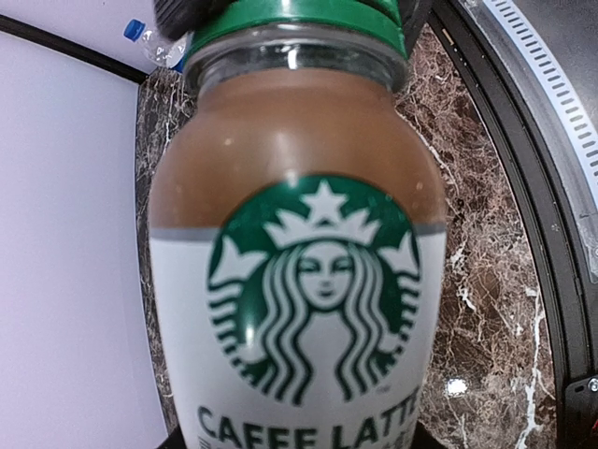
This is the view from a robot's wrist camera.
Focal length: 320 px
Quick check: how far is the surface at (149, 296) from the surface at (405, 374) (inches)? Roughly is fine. Approx. 27 in.
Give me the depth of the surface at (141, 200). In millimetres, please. Approx. 696 mm.
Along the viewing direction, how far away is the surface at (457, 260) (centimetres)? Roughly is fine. Approx. 32 cm.
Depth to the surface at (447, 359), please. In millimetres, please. Approx. 306 mm.
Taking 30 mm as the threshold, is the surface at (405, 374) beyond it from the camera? Yes.
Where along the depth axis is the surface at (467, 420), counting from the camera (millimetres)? Approx. 277 mm.
